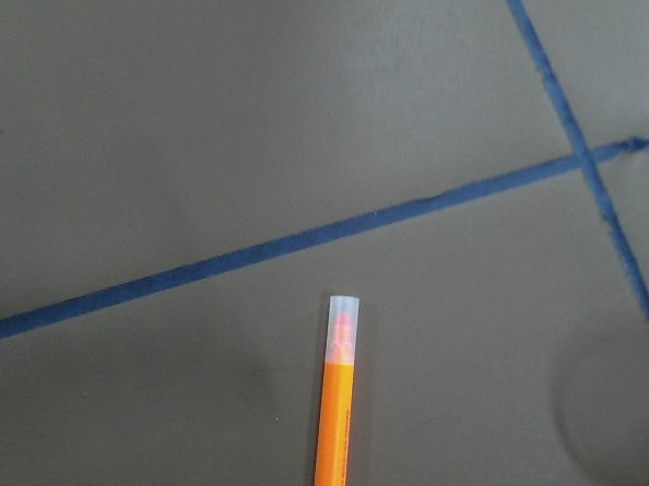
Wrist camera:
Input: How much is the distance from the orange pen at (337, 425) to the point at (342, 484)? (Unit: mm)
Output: 30 mm
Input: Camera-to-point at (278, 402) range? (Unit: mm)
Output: 267 mm
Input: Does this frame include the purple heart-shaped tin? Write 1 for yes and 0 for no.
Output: 0
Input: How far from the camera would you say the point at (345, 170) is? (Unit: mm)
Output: 296 mm
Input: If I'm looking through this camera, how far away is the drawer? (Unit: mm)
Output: I don't see any drawer in this image.
